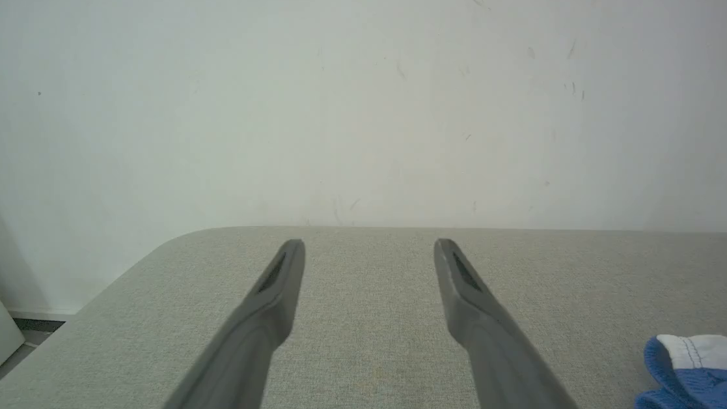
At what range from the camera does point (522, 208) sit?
59.3 cm

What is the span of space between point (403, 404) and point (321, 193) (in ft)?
1.479

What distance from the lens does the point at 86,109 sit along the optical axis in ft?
1.966

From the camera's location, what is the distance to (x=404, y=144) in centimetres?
57.0

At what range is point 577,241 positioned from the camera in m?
0.430

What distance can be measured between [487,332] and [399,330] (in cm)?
22.9

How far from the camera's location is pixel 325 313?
0.307m

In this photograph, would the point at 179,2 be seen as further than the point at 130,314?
Yes

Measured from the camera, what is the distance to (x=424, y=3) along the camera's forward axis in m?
0.485

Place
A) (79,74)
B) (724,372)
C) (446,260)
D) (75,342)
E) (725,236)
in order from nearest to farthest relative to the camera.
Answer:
1. (446,260)
2. (724,372)
3. (75,342)
4. (725,236)
5. (79,74)

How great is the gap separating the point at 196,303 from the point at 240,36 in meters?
0.418

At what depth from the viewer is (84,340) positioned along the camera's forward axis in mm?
312

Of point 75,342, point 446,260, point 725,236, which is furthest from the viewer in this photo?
point 725,236

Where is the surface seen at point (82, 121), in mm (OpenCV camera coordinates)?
(-521, -154, 609)

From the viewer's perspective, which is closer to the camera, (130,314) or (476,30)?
(130,314)

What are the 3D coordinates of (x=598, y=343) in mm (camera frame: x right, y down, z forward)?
(202, 119, 251)

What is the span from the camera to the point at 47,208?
696 mm

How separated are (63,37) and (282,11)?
1.261ft

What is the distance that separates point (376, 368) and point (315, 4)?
509 millimetres

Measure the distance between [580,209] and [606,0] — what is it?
0.343 metres

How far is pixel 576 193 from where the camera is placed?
1.876ft

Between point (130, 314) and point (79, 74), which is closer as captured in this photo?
point (130, 314)

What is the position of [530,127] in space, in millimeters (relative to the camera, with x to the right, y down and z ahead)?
(285, -131, 537)
